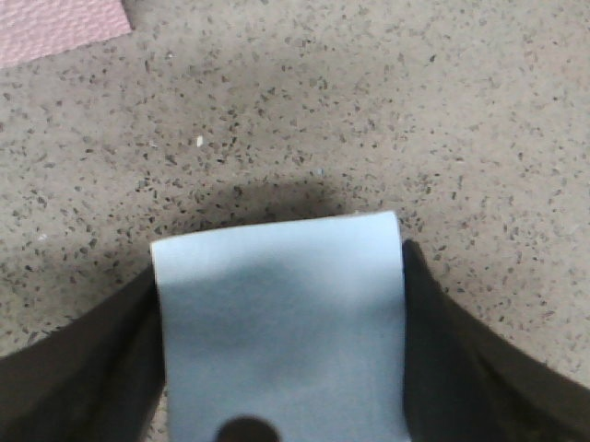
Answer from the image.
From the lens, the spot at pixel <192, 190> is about 0.16 m away.
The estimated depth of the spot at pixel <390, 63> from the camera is 0.18 m.
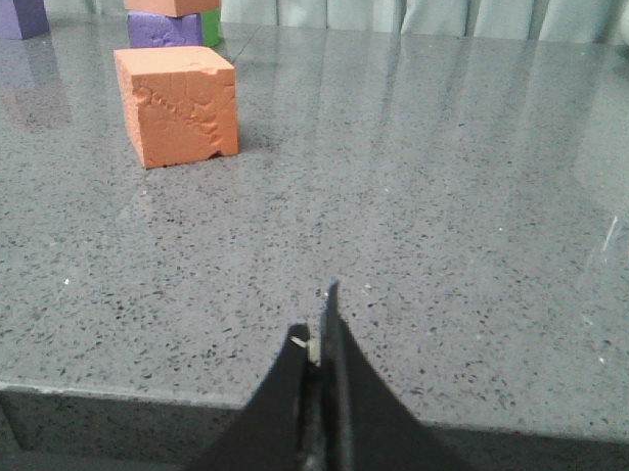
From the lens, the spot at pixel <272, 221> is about 0.27 m away.
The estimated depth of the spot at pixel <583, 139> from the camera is 0.40 m.
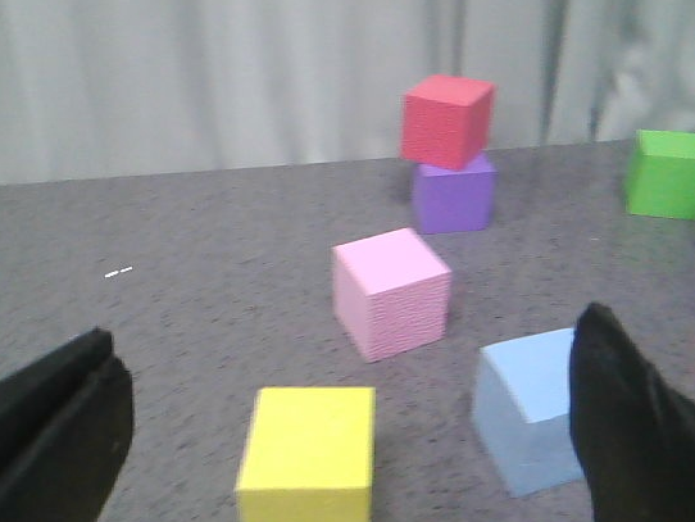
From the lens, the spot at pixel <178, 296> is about 0.51 m away.
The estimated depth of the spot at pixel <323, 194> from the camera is 0.64 m.
